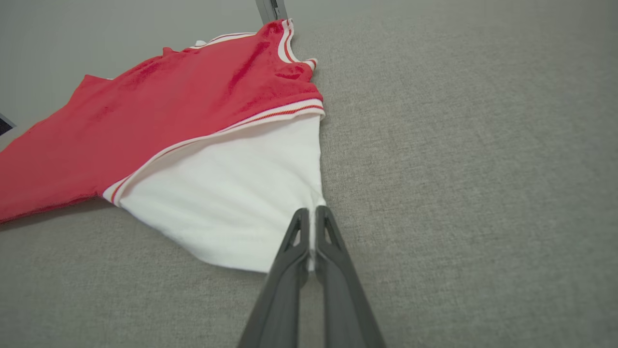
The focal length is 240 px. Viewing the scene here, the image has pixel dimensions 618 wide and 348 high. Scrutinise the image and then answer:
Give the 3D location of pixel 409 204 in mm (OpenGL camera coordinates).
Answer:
(52, -16, -121)

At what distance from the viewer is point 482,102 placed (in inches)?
6.09

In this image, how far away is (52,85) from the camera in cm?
68.0

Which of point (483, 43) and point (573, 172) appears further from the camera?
point (483, 43)

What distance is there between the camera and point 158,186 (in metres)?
0.148

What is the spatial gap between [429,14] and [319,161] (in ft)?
0.805

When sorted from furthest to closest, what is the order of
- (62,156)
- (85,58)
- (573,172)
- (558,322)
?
(85,58), (62,156), (573,172), (558,322)

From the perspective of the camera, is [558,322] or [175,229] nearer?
[558,322]

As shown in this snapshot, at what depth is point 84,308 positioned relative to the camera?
0.401ft

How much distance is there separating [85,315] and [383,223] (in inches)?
6.36

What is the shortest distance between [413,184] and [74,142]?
26.9 centimetres

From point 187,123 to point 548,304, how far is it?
0.726 feet

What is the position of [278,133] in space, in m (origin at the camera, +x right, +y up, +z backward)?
(-0.019, 0.026, -0.159)

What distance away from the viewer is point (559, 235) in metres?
0.095

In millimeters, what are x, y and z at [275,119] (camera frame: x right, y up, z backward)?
(-21, 36, -161)

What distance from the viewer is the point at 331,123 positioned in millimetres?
168

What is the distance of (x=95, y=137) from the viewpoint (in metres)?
0.199

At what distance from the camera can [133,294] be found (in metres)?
0.122

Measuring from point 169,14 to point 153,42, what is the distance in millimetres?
91

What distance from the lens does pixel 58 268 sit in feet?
0.467

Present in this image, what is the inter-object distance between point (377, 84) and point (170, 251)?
0.182 meters

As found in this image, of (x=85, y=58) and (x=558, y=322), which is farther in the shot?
(x=85, y=58)

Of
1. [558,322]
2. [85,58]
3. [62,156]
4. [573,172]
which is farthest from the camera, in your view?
[85,58]
